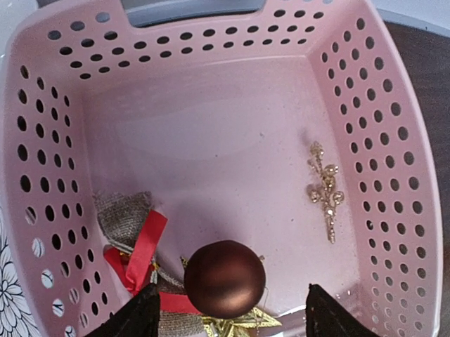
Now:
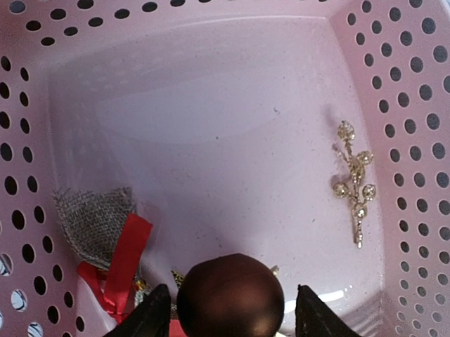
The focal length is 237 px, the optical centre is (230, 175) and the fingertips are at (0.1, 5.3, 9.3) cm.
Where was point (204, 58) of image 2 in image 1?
[207, 91]
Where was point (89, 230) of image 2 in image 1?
[118, 223]
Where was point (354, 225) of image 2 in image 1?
[328, 224]
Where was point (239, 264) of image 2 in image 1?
[230, 246]
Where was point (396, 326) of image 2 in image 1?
[373, 315]
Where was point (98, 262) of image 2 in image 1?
[124, 247]
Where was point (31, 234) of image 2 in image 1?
[74, 223]
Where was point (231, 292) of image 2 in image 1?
[223, 265]
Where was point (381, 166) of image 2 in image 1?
[349, 176]
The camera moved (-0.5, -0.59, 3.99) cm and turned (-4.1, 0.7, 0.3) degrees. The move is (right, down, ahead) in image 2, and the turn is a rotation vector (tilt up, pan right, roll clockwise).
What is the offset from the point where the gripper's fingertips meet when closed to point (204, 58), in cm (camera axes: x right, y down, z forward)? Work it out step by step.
Same point in image 1: (207, 91)
Lens distortion: too large to triangulate
Depth ≈ 11.9 cm
Right of the camera ≈ -1.5 cm
Down from the camera ≈ -6.5 cm
Offset = (right, down, depth) - fingertips = (-1.5, -6.5, 11.9) - (0.1, 5.3, 9.3) = (-1.6, -11.8, 2.6) cm
Is that point where the fingertips would close? no
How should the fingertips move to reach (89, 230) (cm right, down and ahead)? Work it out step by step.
Same point in image 1: (118, 223)
Lens distortion: too large to triangulate
Depth ≈ 9.8 cm
Right of the camera ≈ -6.8 cm
Down from the camera ≈ 2.6 cm
Offset = (right, down, depth) - fingertips = (-6.8, 2.6, 9.8) - (0.1, 5.3, 9.3) = (-6.9, -2.7, 0.5) cm
Is that point where the fingertips would close? no
